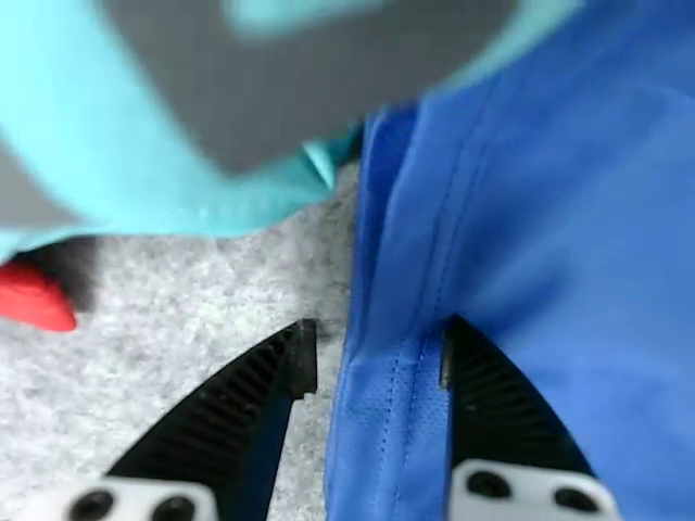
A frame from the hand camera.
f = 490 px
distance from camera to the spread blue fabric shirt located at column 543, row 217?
4.2 inches.
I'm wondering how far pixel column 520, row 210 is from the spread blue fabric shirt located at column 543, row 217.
0.2 inches.
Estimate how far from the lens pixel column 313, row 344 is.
4.7 inches.
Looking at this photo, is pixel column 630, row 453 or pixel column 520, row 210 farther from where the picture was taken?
Pixel column 630, row 453.
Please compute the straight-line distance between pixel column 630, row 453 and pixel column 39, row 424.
6.5 inches.
